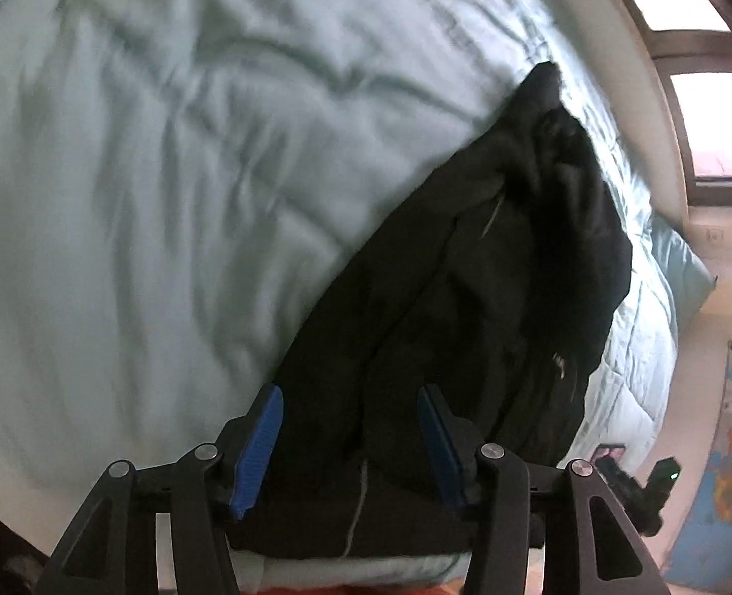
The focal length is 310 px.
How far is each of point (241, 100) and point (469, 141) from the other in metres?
0.19

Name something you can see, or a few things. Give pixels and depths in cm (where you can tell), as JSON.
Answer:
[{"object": "window", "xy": [714, 114]}, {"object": "large black garment", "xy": [486, 287], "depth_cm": 21.4}, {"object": "pale green bedspread", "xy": [156, 190], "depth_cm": 12.5}]

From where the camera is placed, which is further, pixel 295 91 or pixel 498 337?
pixel 498 337

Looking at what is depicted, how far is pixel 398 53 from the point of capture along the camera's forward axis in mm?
200

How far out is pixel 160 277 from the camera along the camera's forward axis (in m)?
0.13

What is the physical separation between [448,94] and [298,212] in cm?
19.0

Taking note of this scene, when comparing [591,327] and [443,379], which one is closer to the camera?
[443,379]

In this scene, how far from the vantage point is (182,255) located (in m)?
0.14

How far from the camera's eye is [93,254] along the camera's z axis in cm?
10.9

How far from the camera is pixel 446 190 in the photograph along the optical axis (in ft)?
0.65

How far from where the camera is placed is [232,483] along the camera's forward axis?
2.45 inches

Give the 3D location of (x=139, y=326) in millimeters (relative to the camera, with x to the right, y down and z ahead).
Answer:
(-112, 14, 124)

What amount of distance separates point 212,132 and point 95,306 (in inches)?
4.33

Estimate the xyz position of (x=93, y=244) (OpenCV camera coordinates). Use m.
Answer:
(-0.134, -0.027, 0.109)

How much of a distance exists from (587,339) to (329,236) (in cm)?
35.4

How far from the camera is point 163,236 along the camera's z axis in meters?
0.13

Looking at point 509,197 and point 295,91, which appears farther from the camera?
point 509,197

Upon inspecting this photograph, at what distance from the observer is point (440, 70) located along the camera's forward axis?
0.744ft
